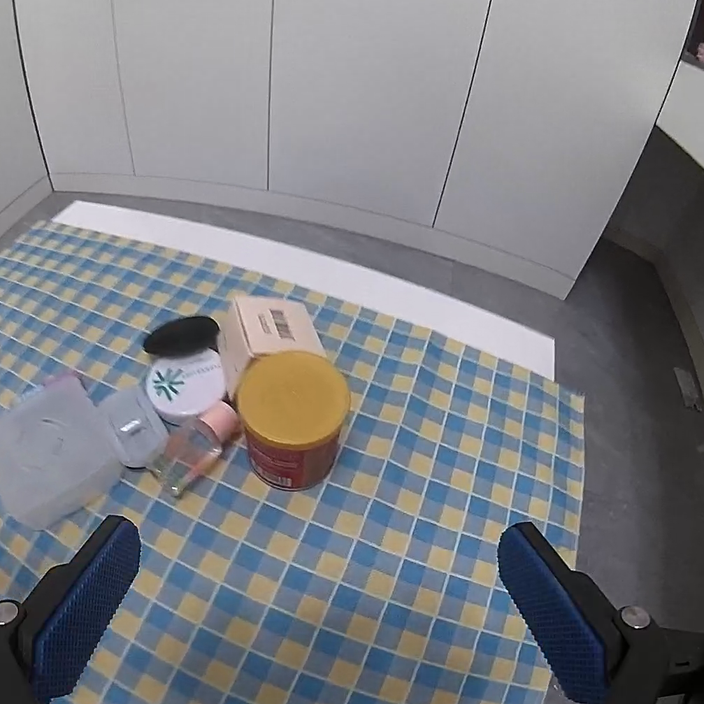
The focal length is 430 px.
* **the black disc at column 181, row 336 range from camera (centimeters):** 28.8
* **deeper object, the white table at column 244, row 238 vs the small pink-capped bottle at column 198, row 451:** white table
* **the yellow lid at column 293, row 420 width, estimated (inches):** 2.2
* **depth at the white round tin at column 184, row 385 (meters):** 0.266
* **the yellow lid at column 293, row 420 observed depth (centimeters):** 20.7
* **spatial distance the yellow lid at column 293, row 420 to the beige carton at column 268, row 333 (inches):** 2.6
